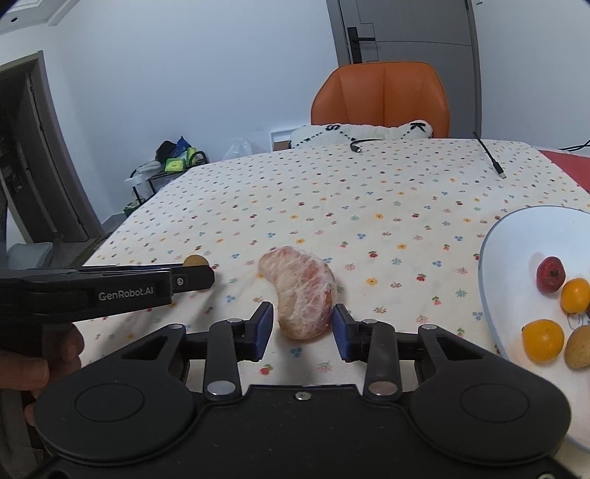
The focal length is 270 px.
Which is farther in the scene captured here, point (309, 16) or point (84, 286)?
point (309, 16)

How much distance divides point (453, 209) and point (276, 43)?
162.7 cm

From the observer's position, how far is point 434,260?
20.1cm

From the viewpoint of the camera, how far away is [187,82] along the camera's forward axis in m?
1.528

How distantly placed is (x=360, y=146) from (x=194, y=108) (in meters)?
1.639

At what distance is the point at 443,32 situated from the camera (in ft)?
3.647

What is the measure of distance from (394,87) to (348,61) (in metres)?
0.792

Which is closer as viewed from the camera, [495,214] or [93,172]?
[495,214]

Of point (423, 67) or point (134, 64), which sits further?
point (134, 64)

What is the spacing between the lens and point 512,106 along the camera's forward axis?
37.72 inches

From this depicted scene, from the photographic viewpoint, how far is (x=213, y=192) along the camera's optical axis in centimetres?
40.7

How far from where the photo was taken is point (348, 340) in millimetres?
98

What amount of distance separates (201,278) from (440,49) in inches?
70.08

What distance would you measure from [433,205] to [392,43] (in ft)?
5.014

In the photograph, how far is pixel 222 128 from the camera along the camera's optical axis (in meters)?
1.713

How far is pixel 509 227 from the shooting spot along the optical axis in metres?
0.160

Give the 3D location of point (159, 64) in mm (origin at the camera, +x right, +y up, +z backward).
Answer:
(-1018, 1261, -1444)

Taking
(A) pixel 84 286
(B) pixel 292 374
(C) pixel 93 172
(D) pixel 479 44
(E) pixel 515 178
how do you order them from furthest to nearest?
(C) pixel 93 172, (D) pixel 479 44, (E) pixel 515 178, (B) pixel 292 374, (A) pixel 84 286

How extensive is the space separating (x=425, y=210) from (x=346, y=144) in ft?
0.904

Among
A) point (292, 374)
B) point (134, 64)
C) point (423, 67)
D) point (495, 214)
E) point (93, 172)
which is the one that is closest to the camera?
point (292, 374)

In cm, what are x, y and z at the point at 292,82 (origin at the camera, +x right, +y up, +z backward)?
(-6.3, 98.2, -148.3)

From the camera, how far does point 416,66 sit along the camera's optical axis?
0.716 m

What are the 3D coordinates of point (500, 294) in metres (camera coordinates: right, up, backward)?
(0.120, -0.031, -0.134)
